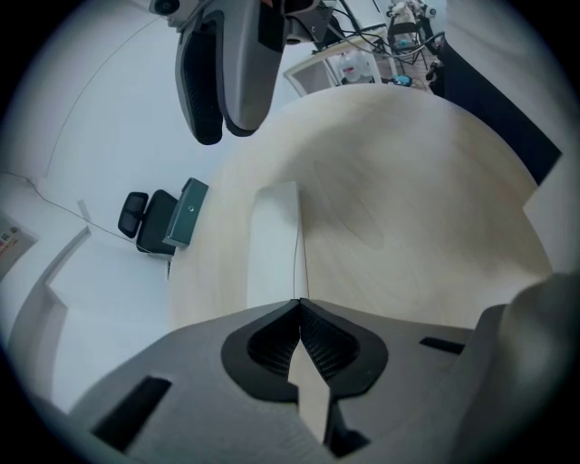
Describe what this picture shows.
A fisheye view from a robot's wrist shows its gripper holding one end of a long white item over a round, pale wooden table, with a second gripper above, a dark green box at the table's edge and a white-walled room behind.

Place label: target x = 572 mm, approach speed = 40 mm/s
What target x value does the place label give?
The label gives a target x of 572 mm.

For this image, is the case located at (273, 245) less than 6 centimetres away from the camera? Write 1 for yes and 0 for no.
0

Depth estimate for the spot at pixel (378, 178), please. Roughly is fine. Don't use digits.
Twelve centimetres

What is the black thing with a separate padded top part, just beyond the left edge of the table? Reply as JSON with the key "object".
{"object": "chair"}

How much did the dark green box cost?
The photo can't tell you what the dark green box cost.

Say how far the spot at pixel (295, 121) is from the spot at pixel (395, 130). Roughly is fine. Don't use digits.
Twenty-two centimetres

